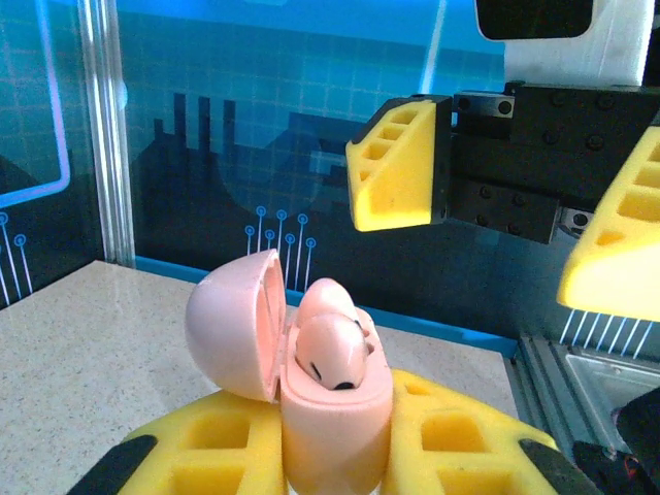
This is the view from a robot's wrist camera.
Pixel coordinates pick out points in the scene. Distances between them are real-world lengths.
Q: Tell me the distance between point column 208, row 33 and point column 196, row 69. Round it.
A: approx 2 in
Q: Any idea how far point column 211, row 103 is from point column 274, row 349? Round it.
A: I get 25 in.
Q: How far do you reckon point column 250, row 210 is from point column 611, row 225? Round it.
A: The distance is about 24 in.
